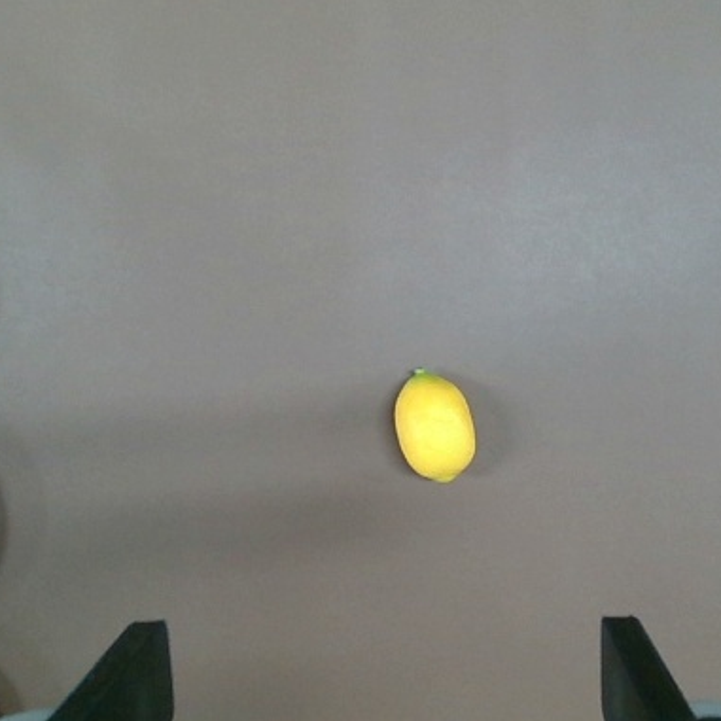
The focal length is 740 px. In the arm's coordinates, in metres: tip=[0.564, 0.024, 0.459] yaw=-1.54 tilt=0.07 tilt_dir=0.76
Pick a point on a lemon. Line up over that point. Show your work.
Lemon: pixel (434, 421)
Spot straight below the gripper: (441, 404)
Offset right in the image ≈ -0.006 m
Offset up in the image ≈ -0.013 m
Image right, in the arm's axes = (cos(yaw), sin(yaw)) = (cos(-1.54), sin(-1.54)) = (0.031, -1.000)
Image up, in the arm's axes = (-sin(yaw), cos(yaw)) = (1.000, 0.031)
Move = offset right * image right + offset up * image up = -0.006 * (0.031, -1.000) + (-0.013) * (1.000, 0.031) = (-0.013, 0.006) m
Goal = tip + move = (0.564, 0.024) + (-0.013, 0.006) = (0.551, 0.030) m
Length of the move = sqrt((-0.013)^2 + 0.006^2) = 0.014 m
Lined up to begin with (within 0.02 m)? 0.014 < 0.02, so yes
